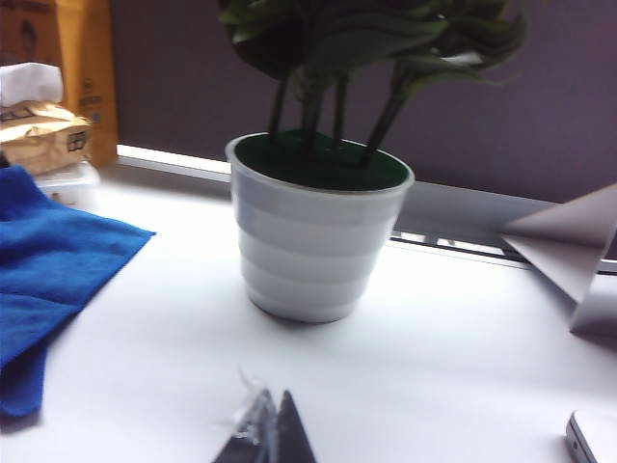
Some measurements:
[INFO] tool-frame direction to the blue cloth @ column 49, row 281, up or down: down
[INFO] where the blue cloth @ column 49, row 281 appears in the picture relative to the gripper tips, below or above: above
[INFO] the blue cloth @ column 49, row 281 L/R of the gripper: left
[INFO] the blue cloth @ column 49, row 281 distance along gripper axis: 0.241 m
